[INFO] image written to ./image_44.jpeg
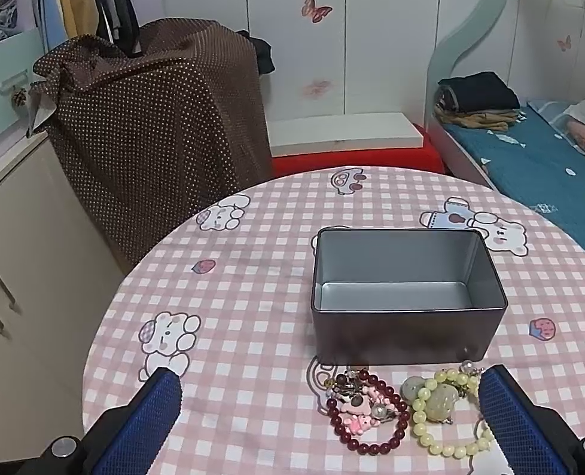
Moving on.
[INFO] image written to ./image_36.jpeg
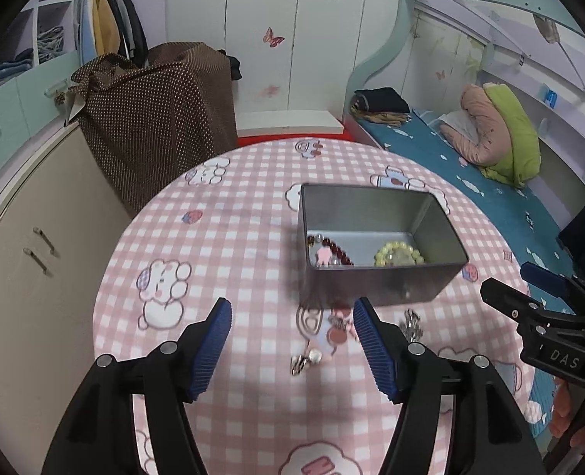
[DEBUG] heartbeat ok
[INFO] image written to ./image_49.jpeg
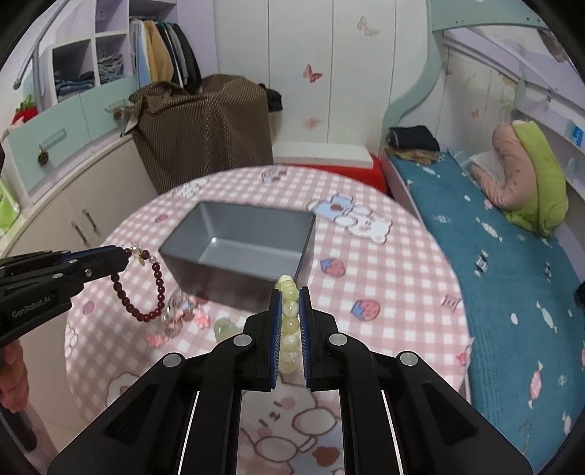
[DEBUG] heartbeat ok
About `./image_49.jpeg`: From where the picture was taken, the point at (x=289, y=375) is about 18 cm away.
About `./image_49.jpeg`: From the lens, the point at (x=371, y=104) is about 122 cm away.
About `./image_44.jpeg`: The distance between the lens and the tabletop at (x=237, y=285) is 37 cm.
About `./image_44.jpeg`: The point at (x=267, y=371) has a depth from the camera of 29 cm.
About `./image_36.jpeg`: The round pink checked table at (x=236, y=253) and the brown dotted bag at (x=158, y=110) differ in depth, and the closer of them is the round pink checked table.
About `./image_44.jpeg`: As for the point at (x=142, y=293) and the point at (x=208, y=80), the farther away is the point at (x=208, y=80).
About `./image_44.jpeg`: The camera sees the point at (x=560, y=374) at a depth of 24 cm.
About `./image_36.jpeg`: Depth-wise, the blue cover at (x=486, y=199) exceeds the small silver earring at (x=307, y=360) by 68 cm.
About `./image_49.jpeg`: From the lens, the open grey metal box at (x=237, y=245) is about 30 cm away.
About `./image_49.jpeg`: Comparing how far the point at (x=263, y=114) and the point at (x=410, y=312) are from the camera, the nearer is the point at (x=410, y=312).
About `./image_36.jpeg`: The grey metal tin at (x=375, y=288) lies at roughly 18 cm from the camera.
